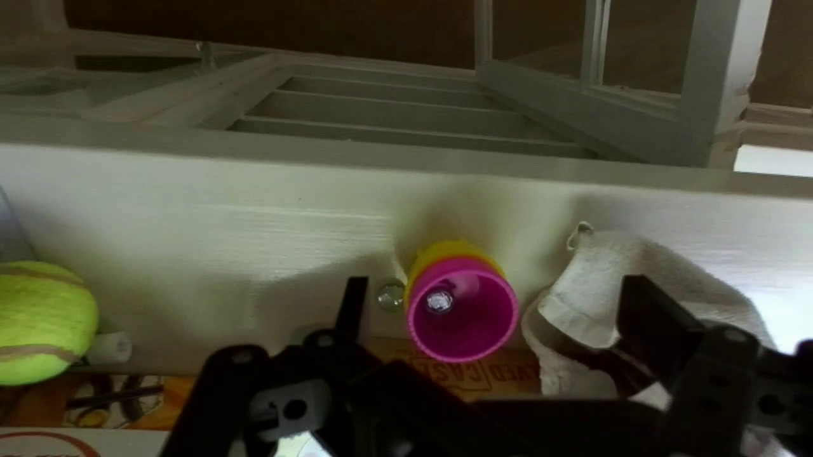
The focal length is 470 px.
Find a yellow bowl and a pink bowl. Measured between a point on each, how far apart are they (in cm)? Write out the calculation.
Yellow bowl: pixel (452, 248), depth: about 26.1 cm
Pink bowl: pixel (470, 330), depth: about 25.7 cm
Offset in the image plane: about 4.6 cm
Depth offset = 26.1 - 25.7 = 0.4 cm
Distance = sqrt(offset in the image plane^2 + depth offset^2) = sqrt(4.6^2 + 0.4^2) = 4.6 cm
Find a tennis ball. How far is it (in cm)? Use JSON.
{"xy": [45, 324], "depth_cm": 22.3}
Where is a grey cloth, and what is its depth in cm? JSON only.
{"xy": [660, 261], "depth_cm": 27.0}
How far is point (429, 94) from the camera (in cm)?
111.2
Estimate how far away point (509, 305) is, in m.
0.24
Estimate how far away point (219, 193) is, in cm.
25.5
